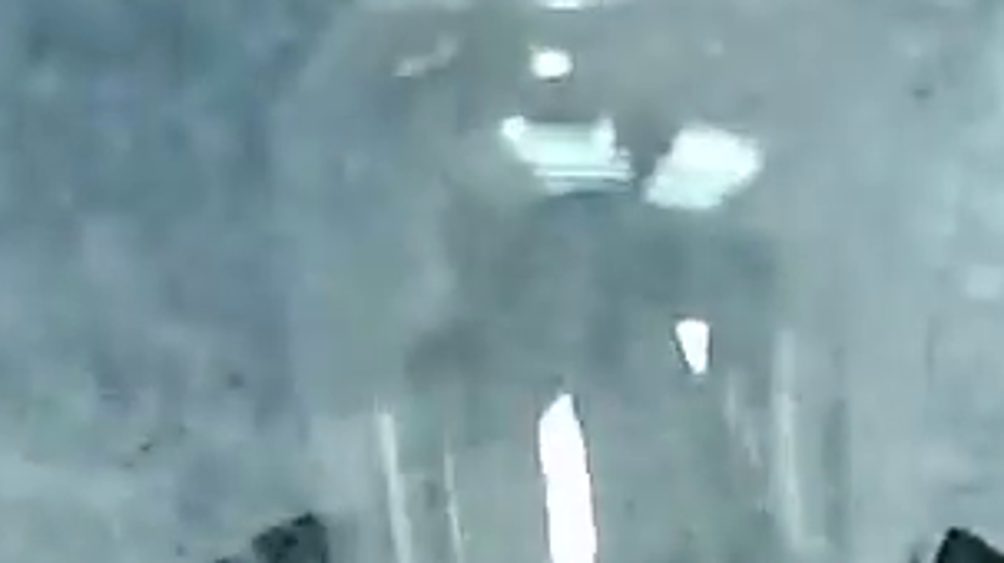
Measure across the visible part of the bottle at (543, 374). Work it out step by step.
True size ≈ 5.0 cm
Edge pixels: (302, 387), (917, 354)
Apparent size = √((917 - 302)² + (387 - 354)²) = 616 px
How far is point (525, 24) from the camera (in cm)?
10.6
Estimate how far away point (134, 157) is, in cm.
11.8
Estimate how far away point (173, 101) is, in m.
0.116
